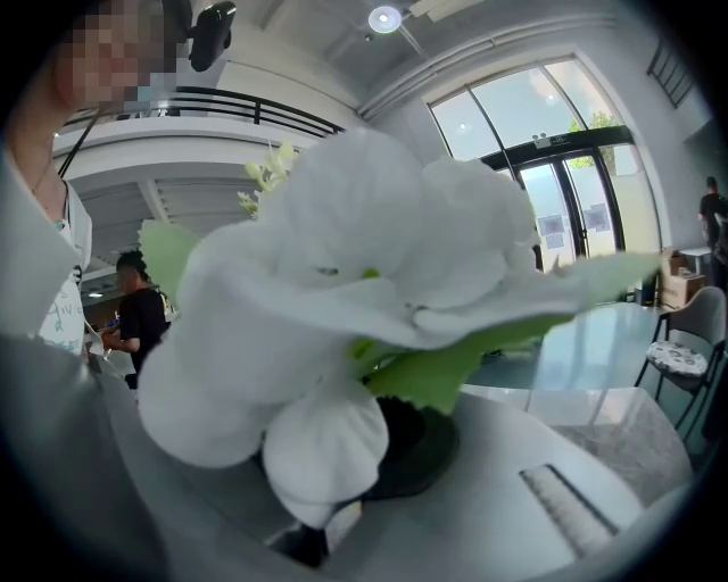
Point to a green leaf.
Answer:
(432, 370)

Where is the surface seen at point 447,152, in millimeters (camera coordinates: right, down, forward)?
(1559, -2415, 2455)

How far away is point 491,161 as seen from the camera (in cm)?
213.2

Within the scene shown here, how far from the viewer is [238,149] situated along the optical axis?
44.90 inches

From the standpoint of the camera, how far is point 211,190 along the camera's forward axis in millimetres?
1648

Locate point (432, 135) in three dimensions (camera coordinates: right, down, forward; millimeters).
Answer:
(1367, -2880, 2523)

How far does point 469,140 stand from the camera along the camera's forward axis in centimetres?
226.6

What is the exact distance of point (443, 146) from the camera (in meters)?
2.468

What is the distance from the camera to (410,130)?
9.045 feet

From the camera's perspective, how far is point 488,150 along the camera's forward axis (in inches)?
82.98

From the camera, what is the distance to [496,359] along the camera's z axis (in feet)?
4.765
